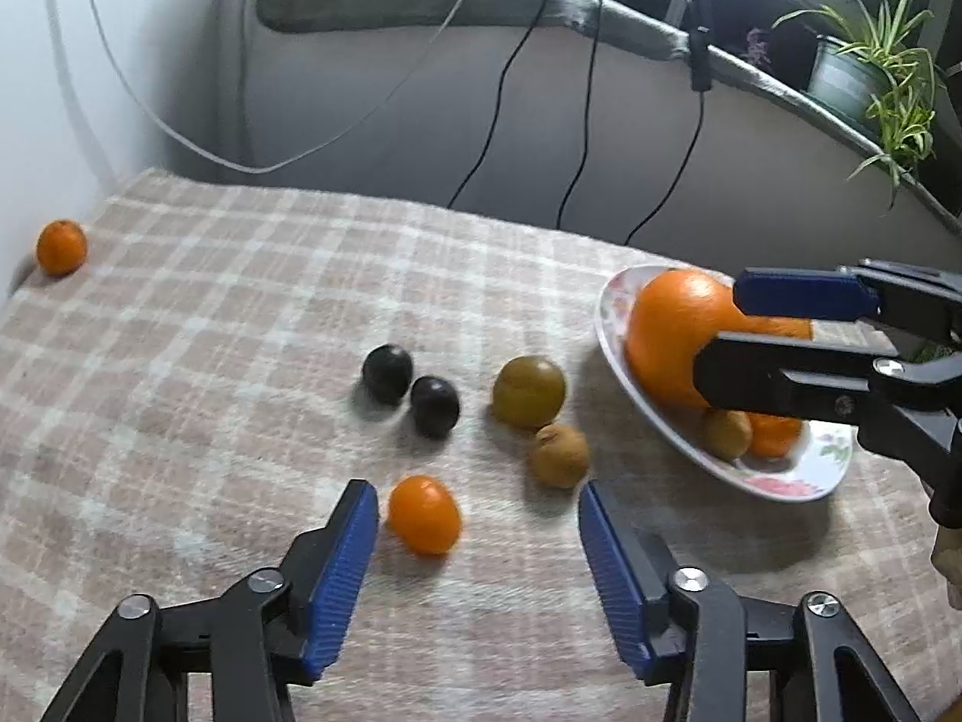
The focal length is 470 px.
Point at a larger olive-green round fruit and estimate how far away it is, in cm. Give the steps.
Location: (527, 394)
Endpoints: (493, 387), (565, 395)
Apparent span = sqrt((565 - 493)^2 + (395 - 387)^2) = 72 px
Physical span ≈ 3.2 cm
Depth = focal length * physical span / apparent span = 470 * 3.2 / 72 = 20.9 cm
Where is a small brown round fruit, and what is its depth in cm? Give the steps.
Location: (557, 452)
Endpoints: (552, 486), (567, 426)
Apparent span = sqrt((567 - 552)^2 + (486 - 426)^2) = 62 px
Physical span ≈ 2.6 cm
Depth = focal length * physical span / apparent span = 470 * 2.6 / 62 = 19.7 cm
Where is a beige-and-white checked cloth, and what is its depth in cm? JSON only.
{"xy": [155, 414], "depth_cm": 17.0}
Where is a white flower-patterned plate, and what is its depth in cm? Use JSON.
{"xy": [811, 473], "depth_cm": 19.6}
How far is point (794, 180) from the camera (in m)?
0.43
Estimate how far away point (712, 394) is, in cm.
10.4
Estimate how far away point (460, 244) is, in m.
0.31
